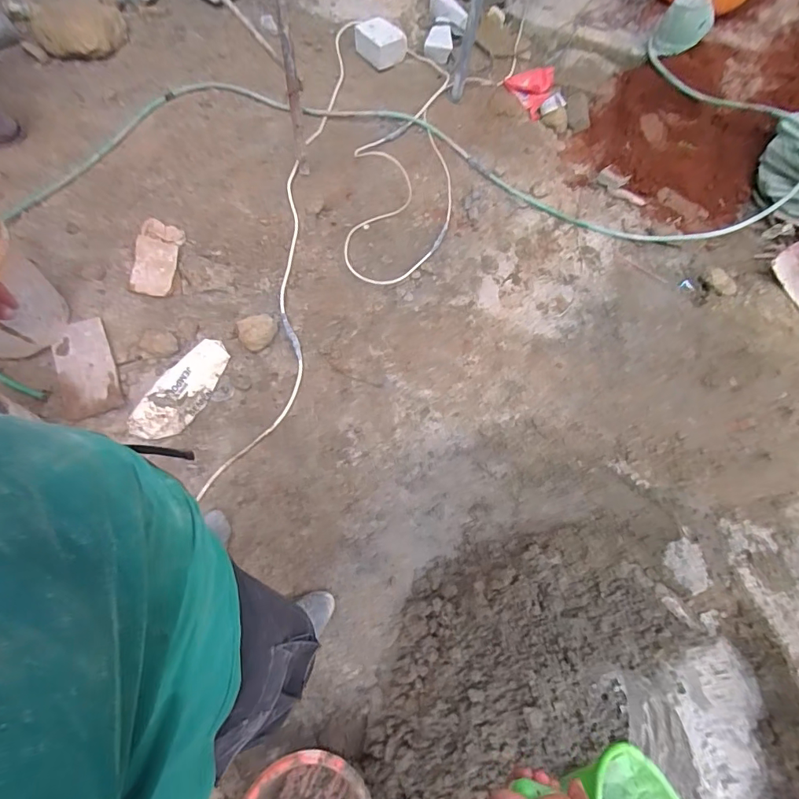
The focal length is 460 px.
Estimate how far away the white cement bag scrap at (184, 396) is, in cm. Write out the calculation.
Endpoints: (223, 344), (140, 440)
Actual size ≈ 40.2 cm
Size in pixels = √((223 − 140)² + (440 − 344)²) = 127 px
Distance = focal length × actual size / size in pixels = 460 × 40.2 / 127 = 145.6 cm
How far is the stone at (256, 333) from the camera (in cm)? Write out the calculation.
Endpoints: (235, 329), (277, 329)
Actual size ≈ 14.3 cm
Size in pixels = 277 − 235 = 42 px
Distance = focal length × actual size / size in pixels = 460 × 14.3 / 42 = 156.6 cm
